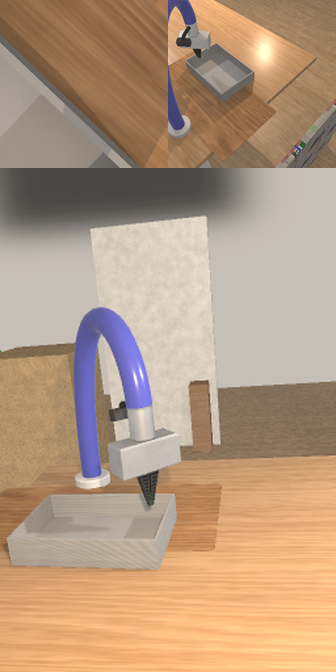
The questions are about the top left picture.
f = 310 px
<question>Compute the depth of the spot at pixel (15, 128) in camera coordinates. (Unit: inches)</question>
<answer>About 8.3 in from the camera.</answer>
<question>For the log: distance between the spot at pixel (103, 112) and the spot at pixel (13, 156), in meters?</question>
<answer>~0.071 m</answer>
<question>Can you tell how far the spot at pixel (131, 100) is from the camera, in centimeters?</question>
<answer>Approximately 21.9 cm.</answer>
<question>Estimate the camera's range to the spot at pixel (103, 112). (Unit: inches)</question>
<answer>The depth is 8.6 in.</answer>
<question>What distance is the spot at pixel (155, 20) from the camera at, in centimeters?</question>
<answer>About 21.8 cm.</answer>
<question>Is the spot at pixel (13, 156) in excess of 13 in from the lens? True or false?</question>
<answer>False</answer>
